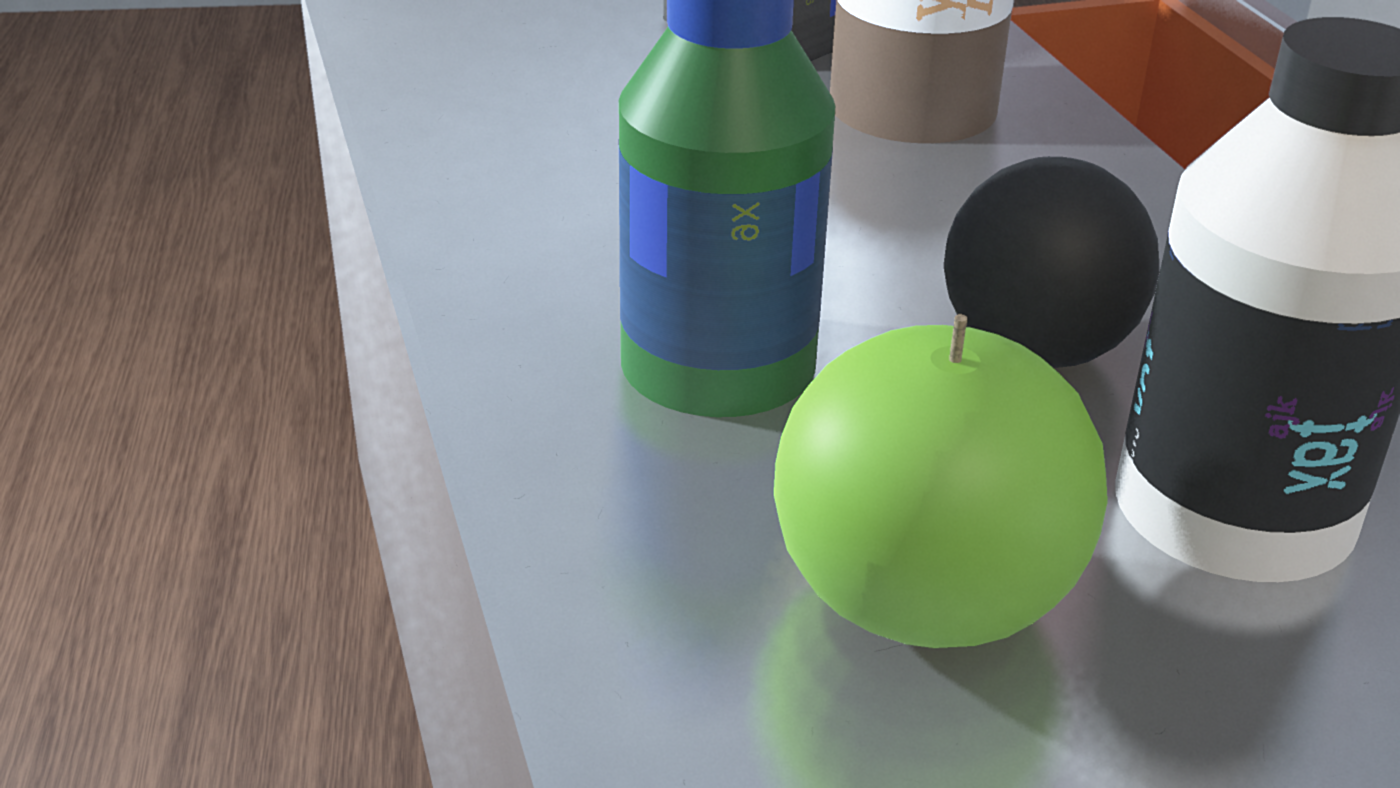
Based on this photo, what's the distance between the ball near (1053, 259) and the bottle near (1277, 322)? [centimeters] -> ~8.0 cm
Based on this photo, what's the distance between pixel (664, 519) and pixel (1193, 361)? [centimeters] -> ~12.7 cm
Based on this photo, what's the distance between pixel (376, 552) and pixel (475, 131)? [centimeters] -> ~26.6 cm
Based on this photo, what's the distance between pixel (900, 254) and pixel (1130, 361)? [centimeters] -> ~8.1 cm
